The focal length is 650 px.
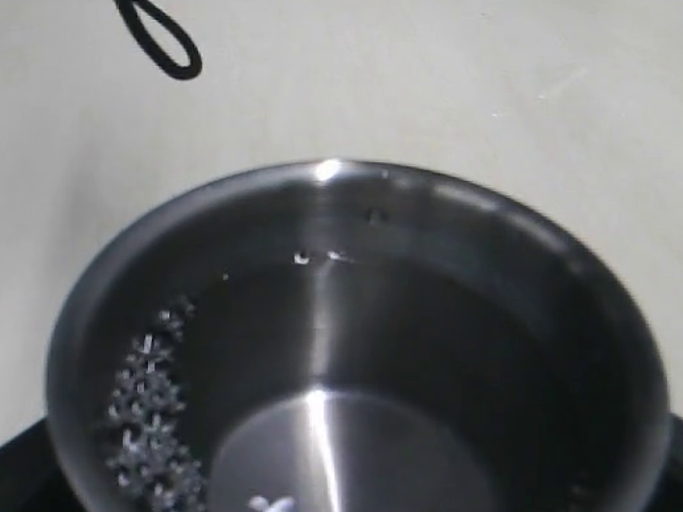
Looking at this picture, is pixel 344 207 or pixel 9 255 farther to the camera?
pixel 9 255

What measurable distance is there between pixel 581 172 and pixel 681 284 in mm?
75

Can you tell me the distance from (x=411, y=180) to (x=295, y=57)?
0.947 ft

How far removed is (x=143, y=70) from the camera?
353mm

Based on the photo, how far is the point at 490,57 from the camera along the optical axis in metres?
0.395

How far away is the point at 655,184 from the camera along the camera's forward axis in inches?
11.80

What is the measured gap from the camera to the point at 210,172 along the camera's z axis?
11.11 inches

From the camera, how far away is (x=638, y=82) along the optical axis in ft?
1.247

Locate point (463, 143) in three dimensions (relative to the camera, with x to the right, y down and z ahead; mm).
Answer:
(58, -54, 316)

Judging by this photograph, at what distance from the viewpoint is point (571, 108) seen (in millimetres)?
351

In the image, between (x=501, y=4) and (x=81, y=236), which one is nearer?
(x=81, y=236)

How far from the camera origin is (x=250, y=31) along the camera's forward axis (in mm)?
403

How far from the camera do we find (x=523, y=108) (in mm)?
347

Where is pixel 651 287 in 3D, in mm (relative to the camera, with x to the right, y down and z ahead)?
(113, 11, 246)

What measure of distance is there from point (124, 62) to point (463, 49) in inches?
7.90

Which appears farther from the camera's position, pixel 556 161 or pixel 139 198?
pixel 556 161

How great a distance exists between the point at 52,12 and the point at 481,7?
285 mm

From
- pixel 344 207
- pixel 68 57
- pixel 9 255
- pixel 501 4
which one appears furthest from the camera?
pixel 501 4

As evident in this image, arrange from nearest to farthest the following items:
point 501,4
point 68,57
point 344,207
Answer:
point 344,207
point 68,57
point 501,4

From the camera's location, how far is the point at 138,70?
0.352 m

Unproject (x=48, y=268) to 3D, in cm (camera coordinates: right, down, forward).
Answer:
(-10.5, 0.4, 22.9)

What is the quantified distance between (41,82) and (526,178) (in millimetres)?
247

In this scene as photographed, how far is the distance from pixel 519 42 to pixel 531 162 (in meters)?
0.144
